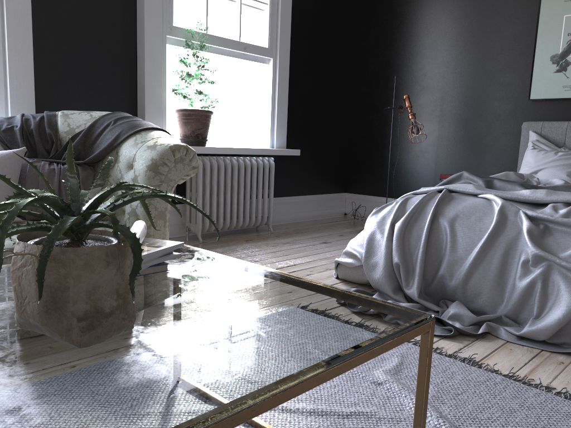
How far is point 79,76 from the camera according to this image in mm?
4098

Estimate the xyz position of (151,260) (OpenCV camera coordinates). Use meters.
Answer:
(-0.39, 0.11, 1.42)

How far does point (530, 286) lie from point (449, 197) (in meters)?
0.89

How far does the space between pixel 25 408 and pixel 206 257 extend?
3.28ft

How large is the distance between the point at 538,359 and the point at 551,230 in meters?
0.75

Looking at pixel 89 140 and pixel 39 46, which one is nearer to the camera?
pixel 89 140

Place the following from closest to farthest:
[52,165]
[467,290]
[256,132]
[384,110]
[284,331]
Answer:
[284,331]
[467,290]
[52,165]
[256,132]
[384,110]

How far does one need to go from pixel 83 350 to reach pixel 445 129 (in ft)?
18.4

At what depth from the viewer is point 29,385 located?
0.78 metres

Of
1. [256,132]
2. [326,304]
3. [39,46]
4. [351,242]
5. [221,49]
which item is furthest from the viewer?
[256,132]

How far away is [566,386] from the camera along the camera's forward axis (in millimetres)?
2082

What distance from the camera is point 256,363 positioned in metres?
0.89

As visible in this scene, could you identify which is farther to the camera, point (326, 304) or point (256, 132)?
point (256, 132)

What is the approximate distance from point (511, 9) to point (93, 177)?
15.1ft

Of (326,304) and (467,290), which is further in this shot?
(467,290)

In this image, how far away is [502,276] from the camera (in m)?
2.75

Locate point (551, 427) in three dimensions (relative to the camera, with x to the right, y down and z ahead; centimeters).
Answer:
(94, 72, 175)

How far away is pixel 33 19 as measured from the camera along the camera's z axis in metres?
3.79

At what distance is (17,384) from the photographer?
780mm

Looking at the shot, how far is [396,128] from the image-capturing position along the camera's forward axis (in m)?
6.32

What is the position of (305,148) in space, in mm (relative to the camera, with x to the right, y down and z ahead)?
(250, -951, 6232)

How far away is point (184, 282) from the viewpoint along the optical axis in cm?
138

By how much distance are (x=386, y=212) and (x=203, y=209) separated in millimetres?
2182
